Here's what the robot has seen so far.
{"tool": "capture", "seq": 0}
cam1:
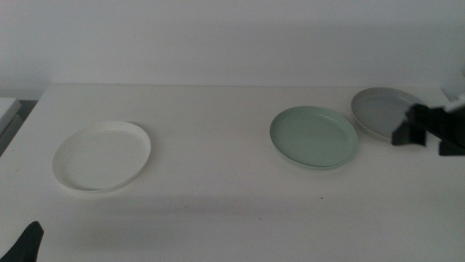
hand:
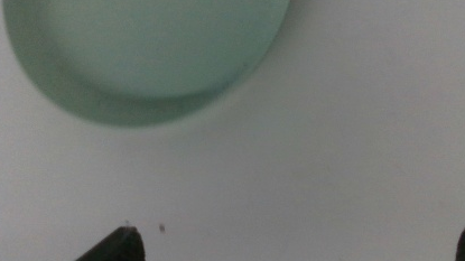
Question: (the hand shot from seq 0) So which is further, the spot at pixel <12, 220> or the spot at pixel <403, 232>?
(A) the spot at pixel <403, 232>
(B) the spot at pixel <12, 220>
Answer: (B)

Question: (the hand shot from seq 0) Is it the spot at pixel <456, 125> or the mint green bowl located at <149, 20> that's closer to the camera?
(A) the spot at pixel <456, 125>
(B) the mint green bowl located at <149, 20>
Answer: (A)

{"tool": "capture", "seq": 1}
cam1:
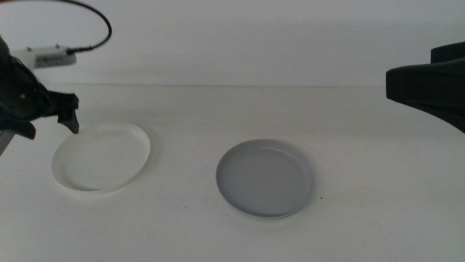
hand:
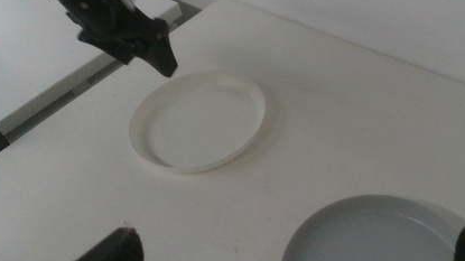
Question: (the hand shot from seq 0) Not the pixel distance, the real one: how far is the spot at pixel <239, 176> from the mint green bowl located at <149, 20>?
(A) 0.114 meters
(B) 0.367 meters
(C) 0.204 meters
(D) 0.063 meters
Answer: (A)

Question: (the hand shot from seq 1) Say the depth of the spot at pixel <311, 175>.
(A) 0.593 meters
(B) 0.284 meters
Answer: (A)

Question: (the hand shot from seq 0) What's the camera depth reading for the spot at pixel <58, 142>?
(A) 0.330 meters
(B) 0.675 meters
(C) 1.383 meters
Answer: (A)

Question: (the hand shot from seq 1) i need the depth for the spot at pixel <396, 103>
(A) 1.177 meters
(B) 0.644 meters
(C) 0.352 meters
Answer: (B)

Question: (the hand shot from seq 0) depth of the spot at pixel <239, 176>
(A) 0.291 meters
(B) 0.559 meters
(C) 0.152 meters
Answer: (A)

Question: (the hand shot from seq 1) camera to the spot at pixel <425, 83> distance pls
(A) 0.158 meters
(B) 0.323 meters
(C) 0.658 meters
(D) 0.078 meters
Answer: (C)

